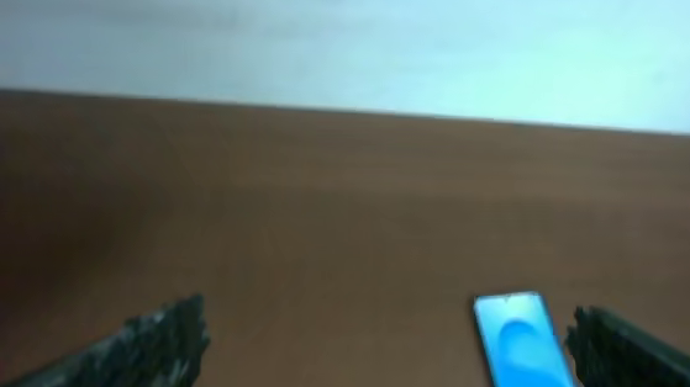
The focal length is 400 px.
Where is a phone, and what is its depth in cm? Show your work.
Location: (525, 345)
Edge pixels: (486, 361), (558, 342)
Size in pixels = √((558 − 486)² + (361 − 342)²) = 74 px
Actual size ≈ 7.6 cm
Distance = focal length × actual size ÷ size in pixels = 400 × 7.6 ÷ 74 = 41.1 cm
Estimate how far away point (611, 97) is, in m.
0.580
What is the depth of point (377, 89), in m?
0.567
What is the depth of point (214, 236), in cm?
44.2
